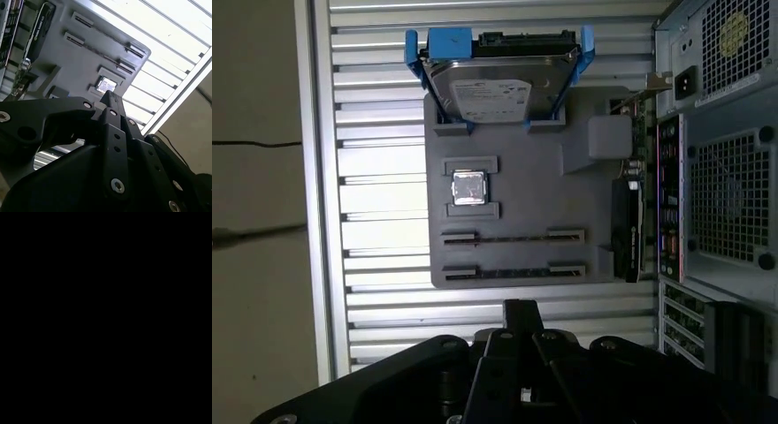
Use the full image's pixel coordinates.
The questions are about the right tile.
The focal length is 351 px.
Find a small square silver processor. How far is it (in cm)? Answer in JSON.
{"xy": [469, 187], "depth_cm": 35.5}
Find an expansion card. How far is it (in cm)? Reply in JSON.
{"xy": [628, 230], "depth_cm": 30.2}
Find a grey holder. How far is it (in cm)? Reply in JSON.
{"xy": [521, 189], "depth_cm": 36.6}
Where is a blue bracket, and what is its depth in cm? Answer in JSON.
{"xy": [412, 48], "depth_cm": 20.8}
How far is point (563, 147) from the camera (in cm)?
35.8
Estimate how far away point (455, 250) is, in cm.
36.5
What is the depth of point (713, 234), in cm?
27.7
